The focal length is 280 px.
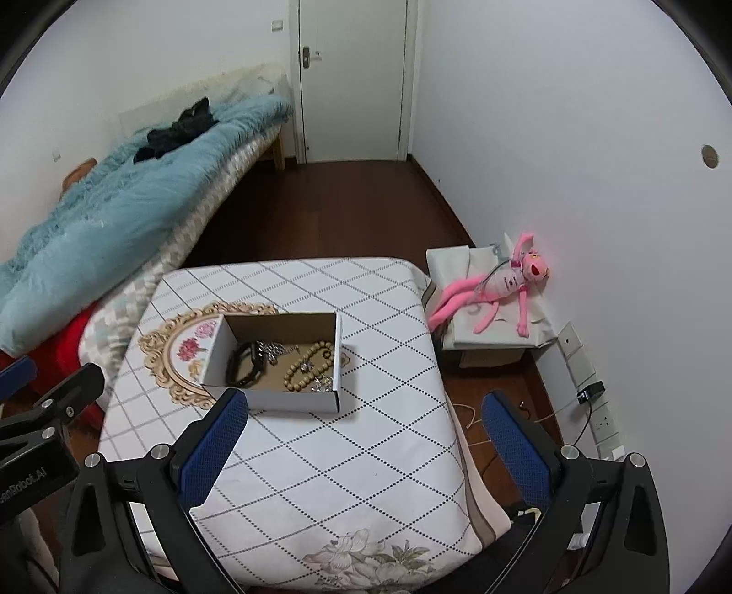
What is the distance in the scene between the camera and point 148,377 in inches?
14.80

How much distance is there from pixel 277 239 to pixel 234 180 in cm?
41.9

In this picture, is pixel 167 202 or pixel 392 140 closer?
pixel 167 202

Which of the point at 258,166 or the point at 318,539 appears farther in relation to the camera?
the point at 258,166

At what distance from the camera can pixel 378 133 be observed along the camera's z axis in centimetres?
199.5

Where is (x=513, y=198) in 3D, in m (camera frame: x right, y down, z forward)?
(0.540, -0.404, 0.862)

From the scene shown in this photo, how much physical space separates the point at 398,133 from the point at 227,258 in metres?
1.72

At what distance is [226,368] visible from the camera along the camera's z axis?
384 mm

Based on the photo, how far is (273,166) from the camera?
2.09m

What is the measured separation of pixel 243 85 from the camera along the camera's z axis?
1.44m

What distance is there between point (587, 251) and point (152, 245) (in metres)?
1.11

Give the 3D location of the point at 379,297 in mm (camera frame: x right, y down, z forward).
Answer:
(27, -24, 508)

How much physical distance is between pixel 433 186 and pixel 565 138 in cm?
122.5

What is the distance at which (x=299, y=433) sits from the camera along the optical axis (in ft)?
1.13

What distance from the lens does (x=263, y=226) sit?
1468 mm

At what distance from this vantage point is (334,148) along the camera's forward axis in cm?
207.6

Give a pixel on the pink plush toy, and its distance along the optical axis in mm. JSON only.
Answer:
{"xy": [498, 285], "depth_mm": 812}

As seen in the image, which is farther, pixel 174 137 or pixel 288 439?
pixel 174 137
